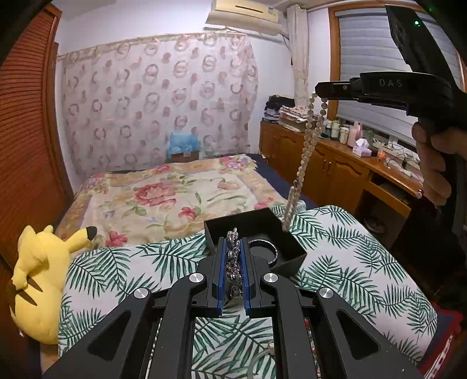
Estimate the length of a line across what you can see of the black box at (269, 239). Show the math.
True size ≈ 17.4 cm
Endpoints: (205, 220), (306, 251)
Apparent size = √((306 − 205)² + (251 − 220)²) = 106 px
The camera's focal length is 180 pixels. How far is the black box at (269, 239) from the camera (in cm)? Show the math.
Distance = focal length × true size ÷ apparent size = 180 × 17.4 ÷ 106 = 29.5 cm
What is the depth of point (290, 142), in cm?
173.4
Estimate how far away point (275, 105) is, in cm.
188.0
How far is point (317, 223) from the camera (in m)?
0.393
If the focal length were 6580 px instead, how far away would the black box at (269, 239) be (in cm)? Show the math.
Distance = focal length × true size ÷ apparent size = 6580 × 17.4 ÷ 106 = 1080.1 cm
